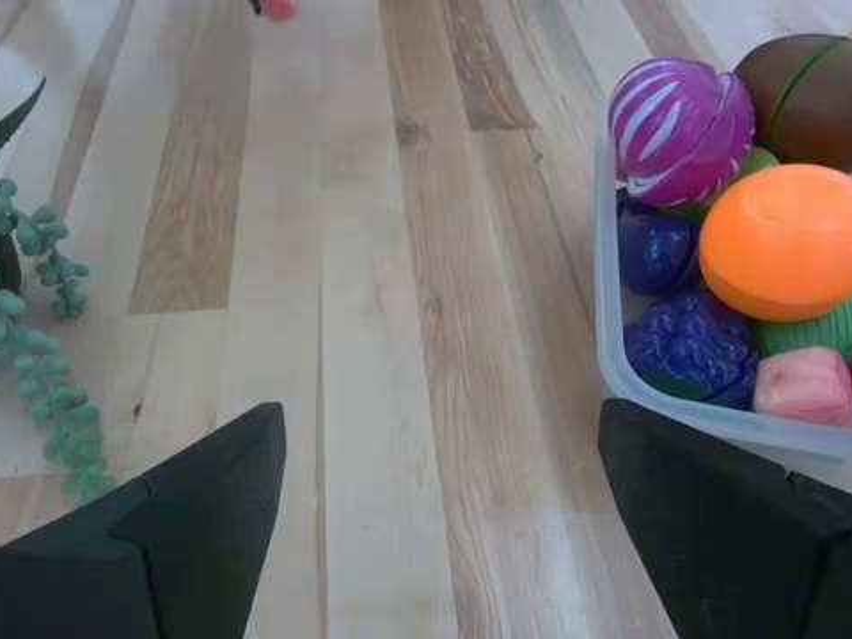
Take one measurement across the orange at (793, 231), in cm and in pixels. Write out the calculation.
True size ~ 5.1 cm
Endpoints: (793, 165), (793, 320)
Size in the image = 320 - 165 = 155 px
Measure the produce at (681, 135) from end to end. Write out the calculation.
True size ~ 5.3 cm
Endpoints: (681, 59), (681, 203)
Size in the image = 203 - 59 = 144 px
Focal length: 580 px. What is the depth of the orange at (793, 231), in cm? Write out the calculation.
Depth = focal length * true size / size in the image = 580 * 5.1 / 155 = 19.1 cm
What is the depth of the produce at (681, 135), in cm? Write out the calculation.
Depth = focal length * true size / size in the image = 580 * 5.3 / 144 = 21.3 cm
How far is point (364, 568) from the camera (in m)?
0.20
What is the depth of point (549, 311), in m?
0.26
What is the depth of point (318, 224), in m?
0.29
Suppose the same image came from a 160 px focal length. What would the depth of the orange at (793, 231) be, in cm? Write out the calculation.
Depth = focal length * true size / size in the image = 160 * 5.1 / 155 = 5.3 cm
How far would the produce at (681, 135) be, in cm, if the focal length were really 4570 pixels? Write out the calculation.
Depth = focal length * true size / size in the image = 4570 * 5.3 / 144 = 168.2 cm
